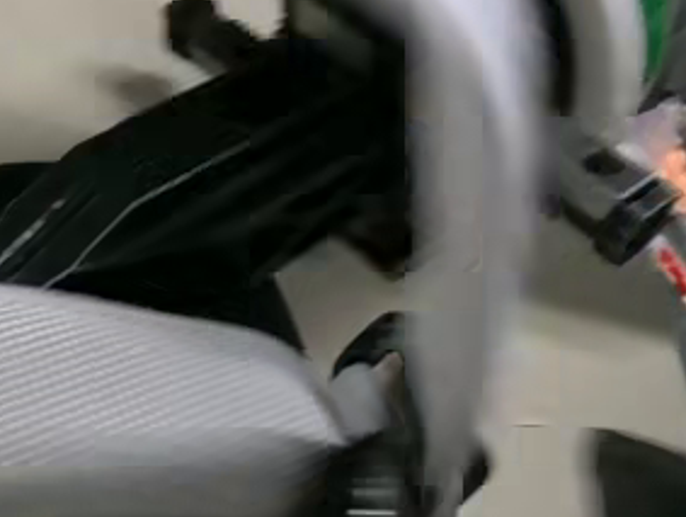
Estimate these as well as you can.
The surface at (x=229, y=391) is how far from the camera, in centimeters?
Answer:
The depth is 10.7 cm.
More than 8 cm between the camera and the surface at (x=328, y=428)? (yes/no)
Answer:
yes
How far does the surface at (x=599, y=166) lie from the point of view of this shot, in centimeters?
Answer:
About 14.5 cm from the camera.
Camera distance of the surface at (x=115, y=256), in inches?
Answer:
Maybe 5.1 in.
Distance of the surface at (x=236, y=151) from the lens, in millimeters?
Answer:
It's about 141 mm away.
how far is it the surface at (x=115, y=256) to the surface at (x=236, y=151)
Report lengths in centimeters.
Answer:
It's about 2.4 cm.
